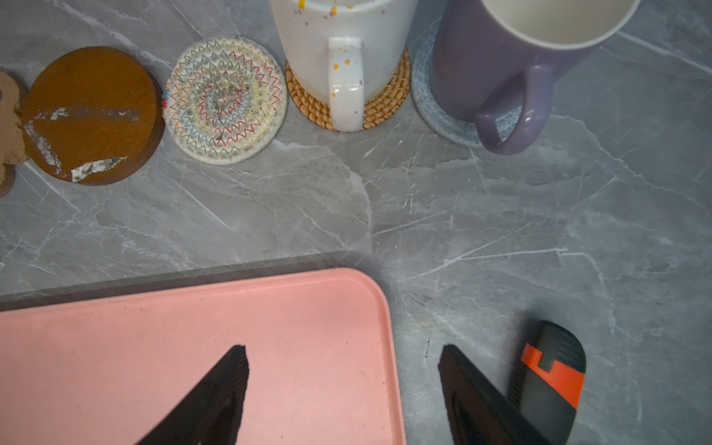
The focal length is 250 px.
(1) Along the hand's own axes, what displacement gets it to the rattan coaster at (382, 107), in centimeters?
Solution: The TCP reaches the rattan coaster at (382, 107) after a tool-frame translation of 3 cm to the right, 7 cm up and 16 cm forward.
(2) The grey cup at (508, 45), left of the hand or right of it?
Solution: Pretty sure it's right.
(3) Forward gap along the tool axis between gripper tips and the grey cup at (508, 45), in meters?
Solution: Close to 0.09 m.
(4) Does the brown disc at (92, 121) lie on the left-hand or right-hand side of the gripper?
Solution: Going by the photo, left.
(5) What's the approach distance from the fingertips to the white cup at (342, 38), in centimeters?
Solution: Approx. 9 cm.
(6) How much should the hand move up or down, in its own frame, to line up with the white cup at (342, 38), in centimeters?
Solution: The up/down move of the end effector in its own frame that lines it up with the white cup at (342, 38) is 11 cm up.
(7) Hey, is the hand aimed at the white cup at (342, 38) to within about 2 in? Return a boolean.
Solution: False
